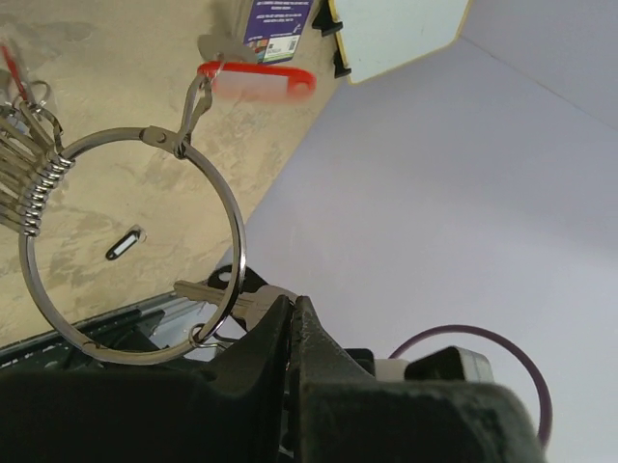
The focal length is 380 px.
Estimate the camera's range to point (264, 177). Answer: Depth: 72.8 cm.
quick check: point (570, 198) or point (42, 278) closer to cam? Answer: Going with point (42, 278).
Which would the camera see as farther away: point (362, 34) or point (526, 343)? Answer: Point (526, 343).
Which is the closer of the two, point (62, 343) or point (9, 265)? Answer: Point (9, 265), by the look of it.
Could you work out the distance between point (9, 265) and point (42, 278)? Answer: Around 4.9 cm.
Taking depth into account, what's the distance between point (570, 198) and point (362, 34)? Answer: Close to 50.2 cm.
